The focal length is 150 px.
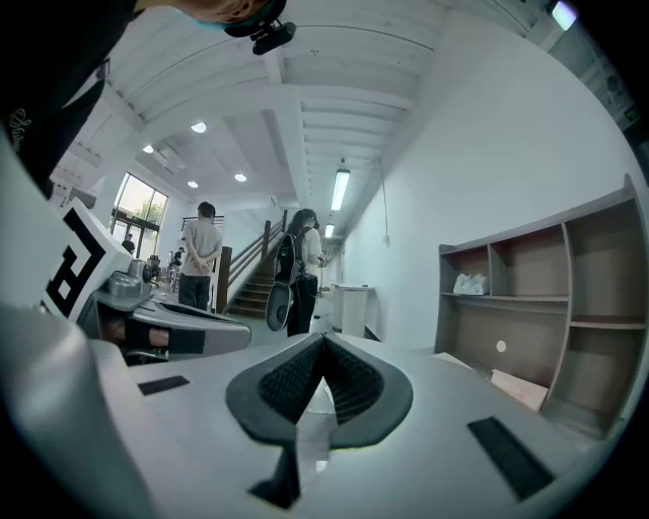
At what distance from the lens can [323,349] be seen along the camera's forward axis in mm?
95

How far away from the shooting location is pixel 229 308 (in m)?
2.740

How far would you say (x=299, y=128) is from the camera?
4.736ft

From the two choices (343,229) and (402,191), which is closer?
(402,191)

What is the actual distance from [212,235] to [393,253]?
6.894ft

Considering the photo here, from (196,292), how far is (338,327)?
206.8 centimetres

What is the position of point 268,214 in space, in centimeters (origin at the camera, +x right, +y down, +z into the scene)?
(-149.3, -123.3, 399.7)

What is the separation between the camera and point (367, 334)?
2171 mm

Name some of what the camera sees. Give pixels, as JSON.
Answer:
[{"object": "shelves", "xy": [548, 303]}]

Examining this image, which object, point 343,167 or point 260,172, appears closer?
point 343,167

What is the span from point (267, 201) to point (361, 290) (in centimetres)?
339.8

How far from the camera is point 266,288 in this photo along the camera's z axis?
3.417 metres

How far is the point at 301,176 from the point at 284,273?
1844 mm

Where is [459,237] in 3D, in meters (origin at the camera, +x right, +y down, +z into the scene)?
(0.811, -0.125, 0.715)

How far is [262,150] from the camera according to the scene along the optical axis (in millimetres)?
2258

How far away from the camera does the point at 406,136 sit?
123.2cm

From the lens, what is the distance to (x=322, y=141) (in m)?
1.824

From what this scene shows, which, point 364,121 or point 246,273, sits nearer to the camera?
point 364,121
